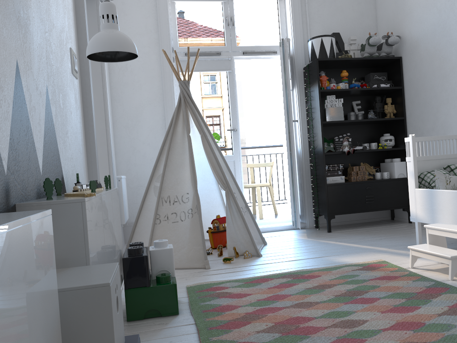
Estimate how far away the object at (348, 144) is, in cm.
384.8
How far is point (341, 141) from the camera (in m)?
4.10
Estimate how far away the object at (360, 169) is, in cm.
412.2
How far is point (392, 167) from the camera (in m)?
4.03
